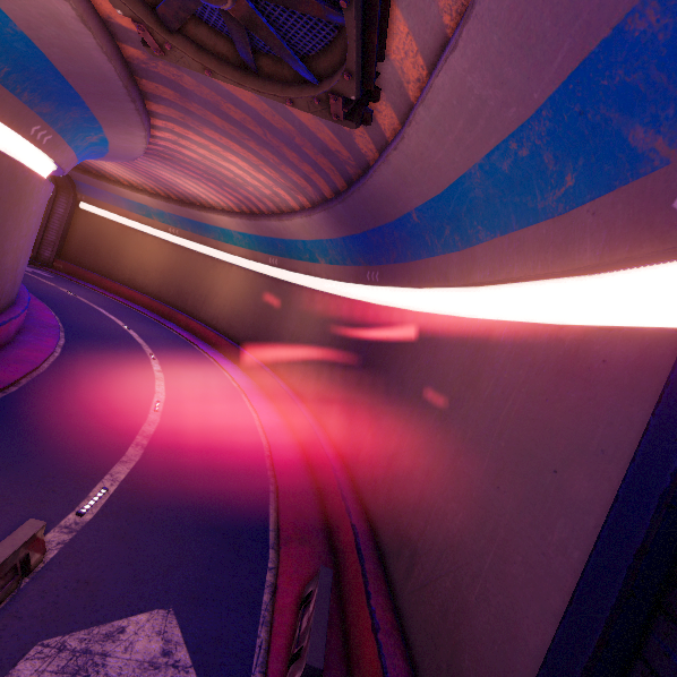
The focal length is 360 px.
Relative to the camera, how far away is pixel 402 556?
7888mm

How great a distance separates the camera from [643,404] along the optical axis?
12.4 feet

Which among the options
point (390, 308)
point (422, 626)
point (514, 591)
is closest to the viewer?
point (514, 591)

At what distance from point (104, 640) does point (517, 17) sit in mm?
11161

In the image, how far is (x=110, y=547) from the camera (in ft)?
26.5

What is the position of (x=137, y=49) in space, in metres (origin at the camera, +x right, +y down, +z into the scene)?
(-5.76, -8.30, 10.55)

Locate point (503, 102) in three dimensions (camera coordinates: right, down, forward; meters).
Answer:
(2.55, -3.64, 5.60)

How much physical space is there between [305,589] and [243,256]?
1114 inches

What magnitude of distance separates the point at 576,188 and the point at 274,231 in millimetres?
22791

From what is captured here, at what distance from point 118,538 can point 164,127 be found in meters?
16.4

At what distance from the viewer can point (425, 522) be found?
750 centimetres

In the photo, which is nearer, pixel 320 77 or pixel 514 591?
pixel 514 591

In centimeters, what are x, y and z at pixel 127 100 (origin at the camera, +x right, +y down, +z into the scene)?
(-724, -818, 1260)

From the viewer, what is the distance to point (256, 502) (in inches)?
466

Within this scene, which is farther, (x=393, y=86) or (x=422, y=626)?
(x=393, y=86)

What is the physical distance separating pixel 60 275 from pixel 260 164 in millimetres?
35062

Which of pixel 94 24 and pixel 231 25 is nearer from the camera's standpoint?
pixel 231 25

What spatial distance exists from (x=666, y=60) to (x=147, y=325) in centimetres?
3468

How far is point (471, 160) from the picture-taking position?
23.7 feet

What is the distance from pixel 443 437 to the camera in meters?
8.06

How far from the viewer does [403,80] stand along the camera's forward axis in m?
7.65

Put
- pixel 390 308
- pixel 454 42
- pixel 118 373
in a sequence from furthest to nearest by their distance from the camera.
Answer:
1. pixel 118 373
2. pixel 390 308
3. pixel 454 42

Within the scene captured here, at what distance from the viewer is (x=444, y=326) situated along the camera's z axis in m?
10.1
